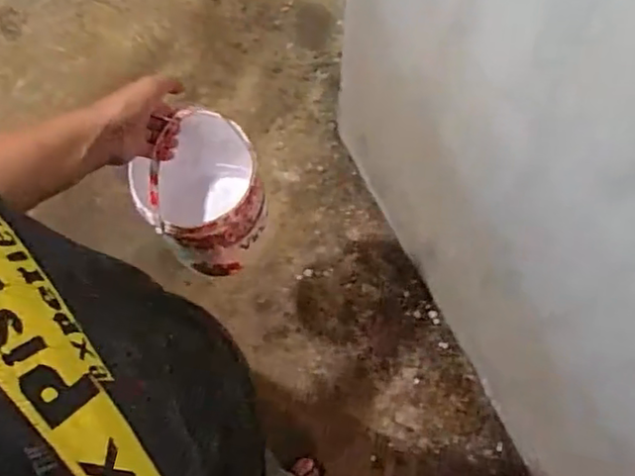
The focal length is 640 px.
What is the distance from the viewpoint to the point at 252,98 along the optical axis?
1772mm

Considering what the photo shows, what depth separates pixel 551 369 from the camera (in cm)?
107.9

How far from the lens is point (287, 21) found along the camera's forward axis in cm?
184.0

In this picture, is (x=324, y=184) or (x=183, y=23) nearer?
(x=324, y=184)

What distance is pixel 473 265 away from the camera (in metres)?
1.218

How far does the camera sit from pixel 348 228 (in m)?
1.582

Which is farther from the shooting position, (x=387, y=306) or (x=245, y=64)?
(x=245, y=64)

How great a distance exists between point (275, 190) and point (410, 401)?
627mm

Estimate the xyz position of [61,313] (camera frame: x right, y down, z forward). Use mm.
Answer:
(-127, 37, 310)

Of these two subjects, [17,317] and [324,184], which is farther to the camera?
[324,184]

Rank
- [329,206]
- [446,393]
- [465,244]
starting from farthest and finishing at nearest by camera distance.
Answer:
[329,206], [446,393], [465,244]

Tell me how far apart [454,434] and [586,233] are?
0.789m

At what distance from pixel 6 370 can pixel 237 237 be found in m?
0.620

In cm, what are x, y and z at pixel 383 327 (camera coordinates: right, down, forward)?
(15.4, 20.8, 150.1)

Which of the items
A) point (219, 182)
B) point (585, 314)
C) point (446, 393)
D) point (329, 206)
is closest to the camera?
point (585, 314)

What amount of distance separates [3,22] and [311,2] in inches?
37.94

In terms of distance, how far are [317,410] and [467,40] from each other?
92.8cm

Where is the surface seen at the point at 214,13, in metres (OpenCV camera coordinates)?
(-0.308, -0.672, 1.887)

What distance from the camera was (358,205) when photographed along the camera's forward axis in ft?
5.246

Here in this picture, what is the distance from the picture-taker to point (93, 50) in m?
1.891

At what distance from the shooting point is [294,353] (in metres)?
1.491

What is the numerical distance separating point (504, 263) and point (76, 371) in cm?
91.5

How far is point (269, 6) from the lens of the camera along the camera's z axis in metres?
1.859
